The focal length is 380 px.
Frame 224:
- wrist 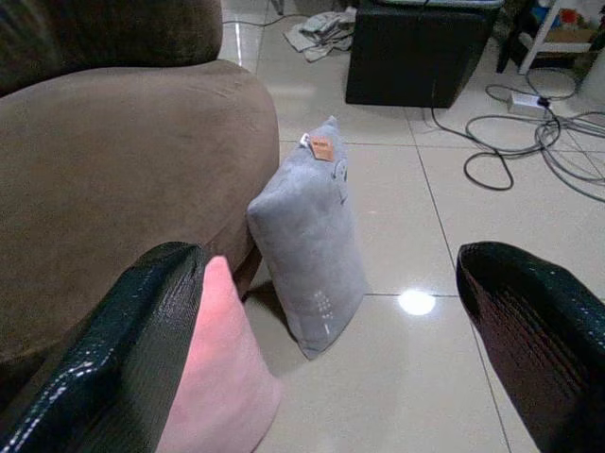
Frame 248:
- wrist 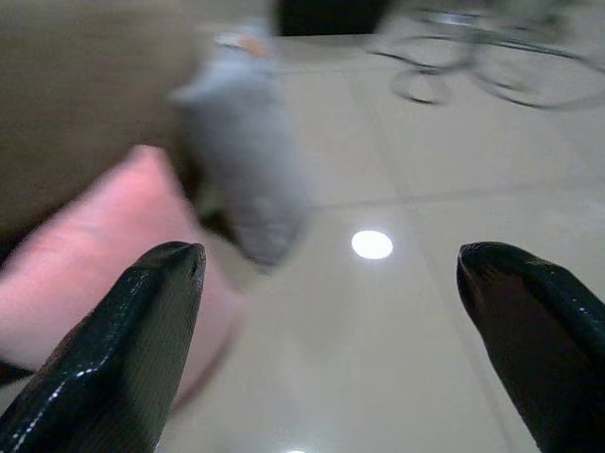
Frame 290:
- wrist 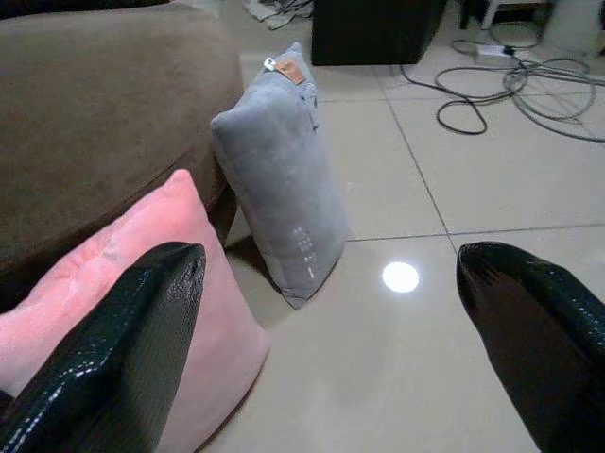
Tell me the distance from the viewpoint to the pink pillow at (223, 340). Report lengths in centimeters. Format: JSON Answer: {"value_cm": 47.0}
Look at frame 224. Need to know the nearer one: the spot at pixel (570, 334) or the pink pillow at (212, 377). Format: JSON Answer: {"value": "spot at pixel (570, 334)"}
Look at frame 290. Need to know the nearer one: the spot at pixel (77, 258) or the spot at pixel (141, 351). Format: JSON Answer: {"value": "spot at pixel (141, 351)"}
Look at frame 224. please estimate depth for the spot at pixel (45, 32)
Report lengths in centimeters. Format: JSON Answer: {"value_cm": 72.4}
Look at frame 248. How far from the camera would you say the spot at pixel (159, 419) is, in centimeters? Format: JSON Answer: {"value_cm": 7.3}
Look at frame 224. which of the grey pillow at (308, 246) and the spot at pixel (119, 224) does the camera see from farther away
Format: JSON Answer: {"value": "grey pillow at (308, 246)"}
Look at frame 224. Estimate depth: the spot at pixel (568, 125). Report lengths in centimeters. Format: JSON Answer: {"value_cm": 129.8}
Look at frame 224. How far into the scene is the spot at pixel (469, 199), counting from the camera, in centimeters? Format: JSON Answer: {"value_cm": 105.8}
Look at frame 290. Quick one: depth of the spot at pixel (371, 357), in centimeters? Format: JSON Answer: {"value_cm": 65.6}
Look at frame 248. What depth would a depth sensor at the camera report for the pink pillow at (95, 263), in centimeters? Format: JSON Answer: {"value_cm": 38.8}
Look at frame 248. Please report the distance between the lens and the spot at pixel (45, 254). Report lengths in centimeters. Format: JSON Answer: {"value_cm": 37.6}
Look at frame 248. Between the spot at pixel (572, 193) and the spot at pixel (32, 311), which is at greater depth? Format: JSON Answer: {"value": "spot at pixel (572, 193)"}
